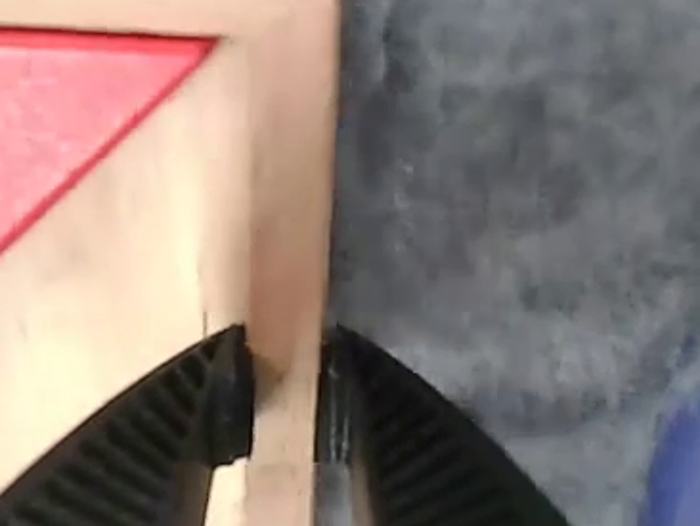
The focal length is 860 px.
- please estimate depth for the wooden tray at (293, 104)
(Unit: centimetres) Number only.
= 9.8
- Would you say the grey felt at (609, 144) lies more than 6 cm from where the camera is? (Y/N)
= Y.
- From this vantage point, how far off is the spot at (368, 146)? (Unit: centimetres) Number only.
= 11.1
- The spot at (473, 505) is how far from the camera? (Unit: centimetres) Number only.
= 9.3
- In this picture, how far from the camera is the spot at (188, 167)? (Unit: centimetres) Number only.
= 11.2
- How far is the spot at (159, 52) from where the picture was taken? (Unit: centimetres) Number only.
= 9.6
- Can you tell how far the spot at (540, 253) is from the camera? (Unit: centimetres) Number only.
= 11.9
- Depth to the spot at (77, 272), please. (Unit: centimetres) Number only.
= 12.0
